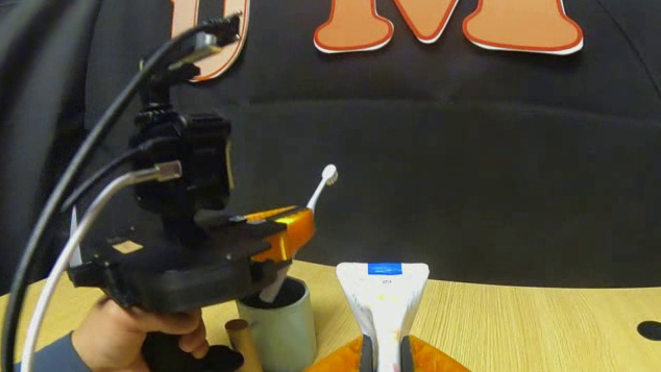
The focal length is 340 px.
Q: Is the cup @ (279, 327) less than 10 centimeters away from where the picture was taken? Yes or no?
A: no
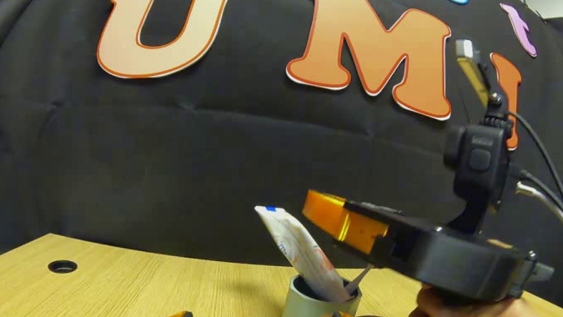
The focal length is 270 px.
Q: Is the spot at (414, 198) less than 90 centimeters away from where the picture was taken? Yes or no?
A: yes
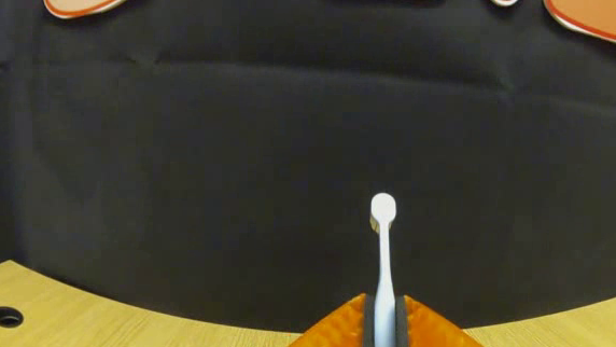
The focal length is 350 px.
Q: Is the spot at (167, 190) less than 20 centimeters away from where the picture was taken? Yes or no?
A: no
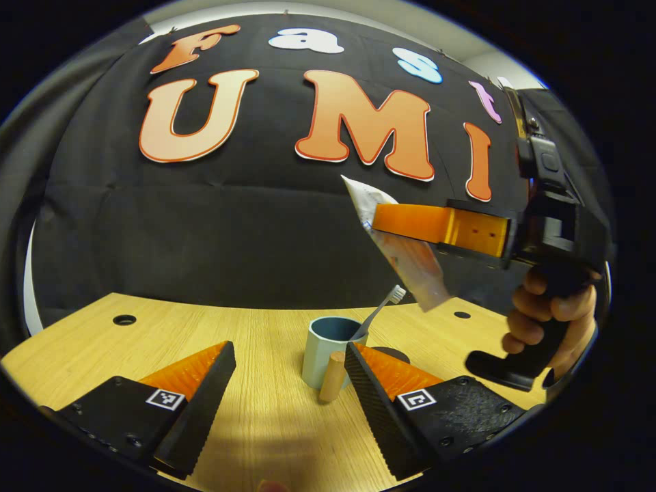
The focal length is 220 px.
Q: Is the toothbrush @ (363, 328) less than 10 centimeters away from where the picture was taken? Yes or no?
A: no
